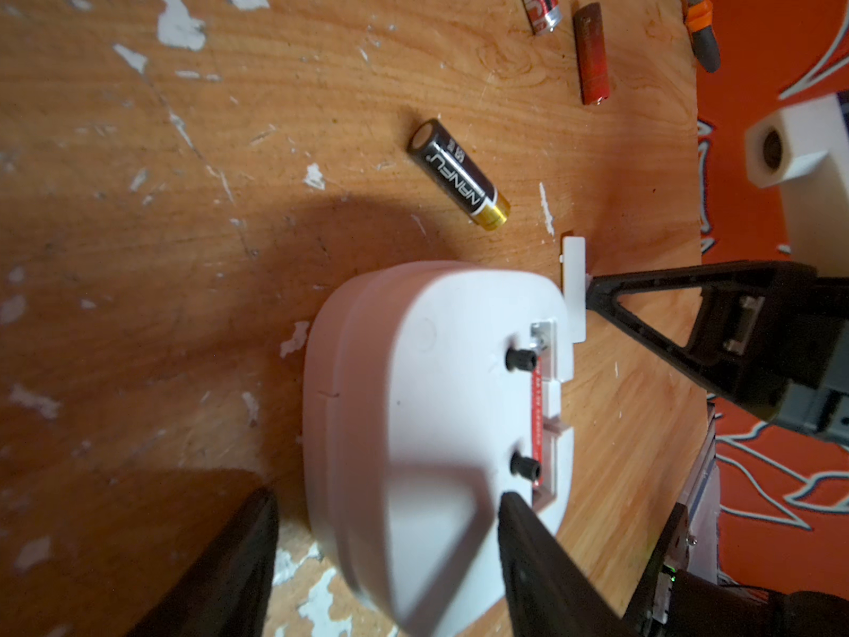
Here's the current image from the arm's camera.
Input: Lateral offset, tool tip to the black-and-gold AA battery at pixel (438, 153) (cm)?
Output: Right 1.7 cm.
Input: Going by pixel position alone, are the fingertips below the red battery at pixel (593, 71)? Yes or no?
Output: Yes.
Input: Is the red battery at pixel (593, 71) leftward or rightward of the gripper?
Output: Right.
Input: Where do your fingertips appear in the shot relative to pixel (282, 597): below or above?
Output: Above.
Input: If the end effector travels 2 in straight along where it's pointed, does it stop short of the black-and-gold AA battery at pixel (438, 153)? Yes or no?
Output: Yes.
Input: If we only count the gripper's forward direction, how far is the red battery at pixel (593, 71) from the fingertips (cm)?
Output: 18.3 cm.
